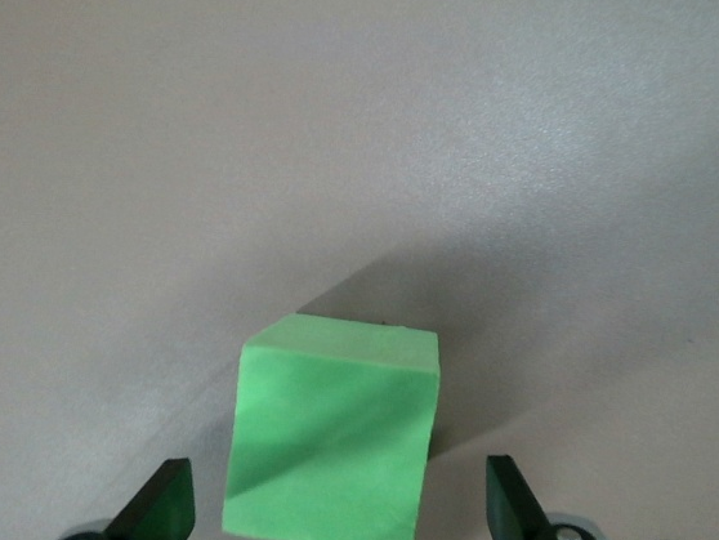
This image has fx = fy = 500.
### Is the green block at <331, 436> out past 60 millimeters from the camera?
yes

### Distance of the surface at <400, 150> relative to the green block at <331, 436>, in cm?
11.2 centimeters

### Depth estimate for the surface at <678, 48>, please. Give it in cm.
I'd estimate 18.0 centimeters.

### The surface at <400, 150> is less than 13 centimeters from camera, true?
no

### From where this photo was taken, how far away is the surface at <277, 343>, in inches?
About 6.1 inches from the camera.

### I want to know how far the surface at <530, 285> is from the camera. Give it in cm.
Depth: 19.4 centimeters.

